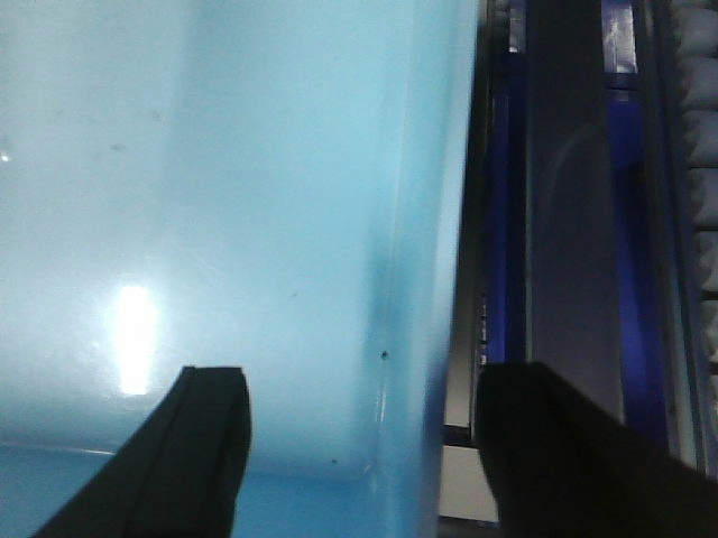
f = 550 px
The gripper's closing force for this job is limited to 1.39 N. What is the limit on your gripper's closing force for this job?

The closing force is limited to 1.39 N.

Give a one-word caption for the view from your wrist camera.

Gripper

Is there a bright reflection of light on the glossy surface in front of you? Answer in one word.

Yes

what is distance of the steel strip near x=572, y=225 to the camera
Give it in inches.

About 10.2 inches.

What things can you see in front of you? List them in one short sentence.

I can see two dark gripper fingers, a glossy light blue surface with a raised edge, dark and grey strips, and a column of grey rounded bumps.

